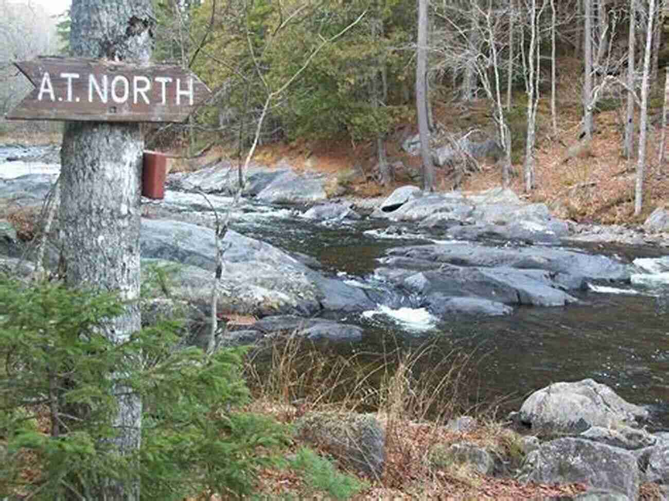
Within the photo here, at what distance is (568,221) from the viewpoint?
2100 centimetres

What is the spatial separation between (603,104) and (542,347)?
20299 millimetres

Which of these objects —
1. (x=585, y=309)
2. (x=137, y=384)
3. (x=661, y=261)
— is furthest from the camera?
(x=661, y=261)

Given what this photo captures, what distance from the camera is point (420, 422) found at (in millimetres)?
5660

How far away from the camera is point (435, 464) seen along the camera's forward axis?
5051 mm

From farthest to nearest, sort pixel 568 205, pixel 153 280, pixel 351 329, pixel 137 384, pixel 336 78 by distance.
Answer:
pixel 336 78 → pixel 568 205 → pixel 351 329 → pixel 153 280 → pixel 137 384

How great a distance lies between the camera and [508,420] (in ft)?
24.7

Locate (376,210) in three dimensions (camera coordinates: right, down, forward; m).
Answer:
(1.41, -1.34, 24.50)

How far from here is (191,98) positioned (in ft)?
9.86

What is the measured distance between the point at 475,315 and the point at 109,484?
9849mm

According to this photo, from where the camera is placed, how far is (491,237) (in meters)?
19.2

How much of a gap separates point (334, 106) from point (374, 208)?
544 cm

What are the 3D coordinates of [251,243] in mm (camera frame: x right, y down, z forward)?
(-1522, -133, 13555)

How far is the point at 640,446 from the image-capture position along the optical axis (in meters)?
6.56

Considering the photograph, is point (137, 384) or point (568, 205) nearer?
point (137, 384)

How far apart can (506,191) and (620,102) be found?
272 inches

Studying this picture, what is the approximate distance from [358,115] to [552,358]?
63.1 ft

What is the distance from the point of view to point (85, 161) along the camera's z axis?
2848mm

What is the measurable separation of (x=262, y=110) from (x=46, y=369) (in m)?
3.16

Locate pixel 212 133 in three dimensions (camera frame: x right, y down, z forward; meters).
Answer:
(-1.11, -1.06, 6.66)

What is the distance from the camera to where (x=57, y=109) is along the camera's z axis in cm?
276

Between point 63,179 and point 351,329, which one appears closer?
point 63,179
